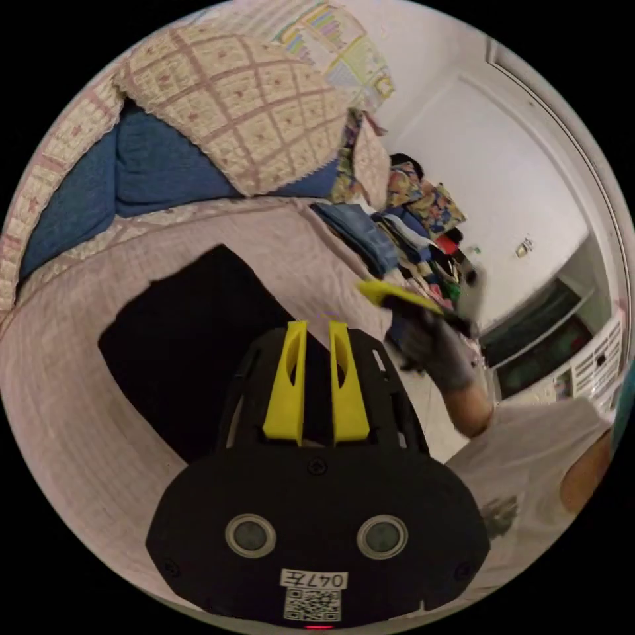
- Tell me the distance from the viewpoint to the spot at pixel (296, 268).
A: 14.3 centimetres B: 61.5 centimetres C: 6.9 centimetres D: 29.7 centimetres
- B
- I need to know: is the spot at pixel (401, 186) over 120 centimetres from the camera?
A: Yes B: No
- A
- From where the camera sits, does the spot at pixel (294, 243) lie nearer than the spot at pixel (395, 243)?
A: Yes B: No
- A
- The spot at pixel (328, 313) or the spot at pixel (199, 409): which one is farther away from the camera?
A: the spot at pixel (328, 313) B: the spot at pixel (199, 409)
- A
- Say the depth of the spot at pixel (323, 293).
A: 582.5 centimetres B: 130.9 centimetres C: 62.1 centimetres D: 276.2 centimetres
- C
- What's the length of the vector from the spot at pixel (395, 243) to the spot at pixel (323, 293)?
A: 127.2 centimetres B: 82.9 centimetres
- B
- Length of the straight line joining the spot at pixel (401, 186) and the spot at pixel (199, 409)?
A: 294.2 centimetres B: 193.8 centimetres
- A
